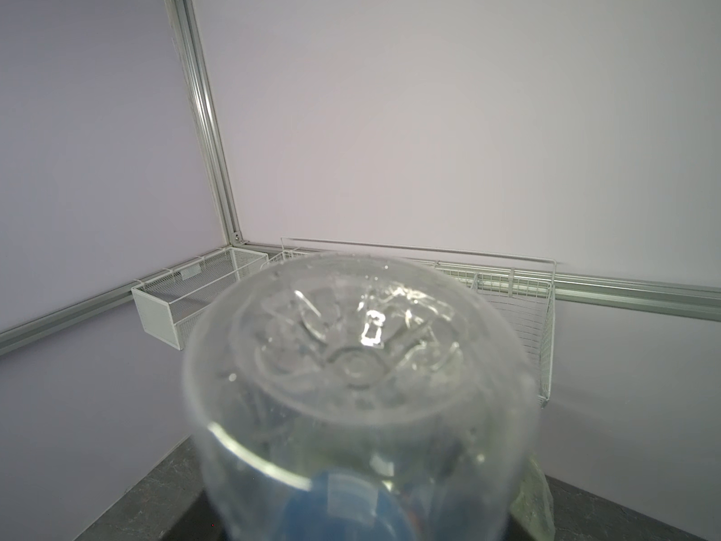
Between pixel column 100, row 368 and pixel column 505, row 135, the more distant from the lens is pixel column 100, row 368.
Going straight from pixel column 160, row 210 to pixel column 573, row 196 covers 31.7 inches.
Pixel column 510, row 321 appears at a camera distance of 21.9 inches.
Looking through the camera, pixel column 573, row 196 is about 17.5 inches away.
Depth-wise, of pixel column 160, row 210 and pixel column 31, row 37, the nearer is pixel column 31, row 37.
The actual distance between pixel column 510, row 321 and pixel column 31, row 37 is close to 36.8 inches.
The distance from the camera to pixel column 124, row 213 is 24.3 inches.
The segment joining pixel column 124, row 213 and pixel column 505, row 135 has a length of 29.1 inches.
